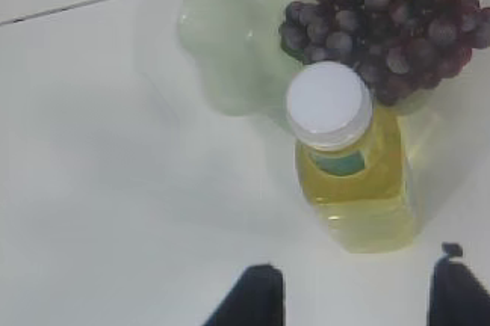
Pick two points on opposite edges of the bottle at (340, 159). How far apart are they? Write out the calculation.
Physical size ≈ 6.1 cm
Endpoints: (296, 168), (403, 147)
Apparent size = √((403 - 296)² + (168 - 147)²) = 109 px
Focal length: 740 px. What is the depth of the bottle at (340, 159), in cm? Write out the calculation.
Depth = focal length · physical size / apparent size = 740 · 6.1 / 109 = 41.4 cm
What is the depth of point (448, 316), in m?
0.100
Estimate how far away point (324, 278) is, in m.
0.527
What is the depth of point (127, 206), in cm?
57.6
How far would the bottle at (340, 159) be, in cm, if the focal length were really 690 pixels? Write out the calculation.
Depth = focal length · physical size / apparent size = 690 · 6.1 / 109 = 38.6 cm
